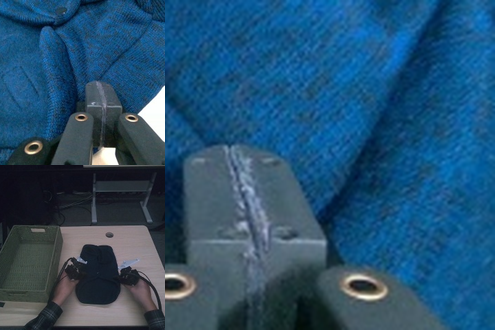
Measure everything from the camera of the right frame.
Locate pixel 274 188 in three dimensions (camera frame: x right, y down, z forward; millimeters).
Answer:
(-8, 4, 87)

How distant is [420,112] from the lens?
0.395 feet

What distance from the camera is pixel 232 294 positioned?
0.07 metres

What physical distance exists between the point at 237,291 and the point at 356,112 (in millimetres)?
50

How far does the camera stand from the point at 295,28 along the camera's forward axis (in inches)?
4.51

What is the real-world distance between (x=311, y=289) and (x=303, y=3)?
65 millimetres

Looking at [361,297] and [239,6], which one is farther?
[239,6]

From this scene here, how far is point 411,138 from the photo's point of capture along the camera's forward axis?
116 millimetres

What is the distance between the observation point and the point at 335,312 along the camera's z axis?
66mm

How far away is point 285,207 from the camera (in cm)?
8.2

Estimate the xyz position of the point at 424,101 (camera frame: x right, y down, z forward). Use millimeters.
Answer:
(18, -13, 122)

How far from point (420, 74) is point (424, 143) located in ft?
0.06

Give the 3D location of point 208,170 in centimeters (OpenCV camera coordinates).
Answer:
(-1.9, 0.1, 8.9)

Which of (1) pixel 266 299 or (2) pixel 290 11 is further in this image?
(2) pixel 290 11

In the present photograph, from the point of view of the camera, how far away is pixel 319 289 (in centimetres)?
7.0

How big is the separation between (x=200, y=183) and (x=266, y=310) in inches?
0.86

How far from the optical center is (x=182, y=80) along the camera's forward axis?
4.06 inches

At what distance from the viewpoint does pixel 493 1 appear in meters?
0.14

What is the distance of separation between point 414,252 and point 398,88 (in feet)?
0.12
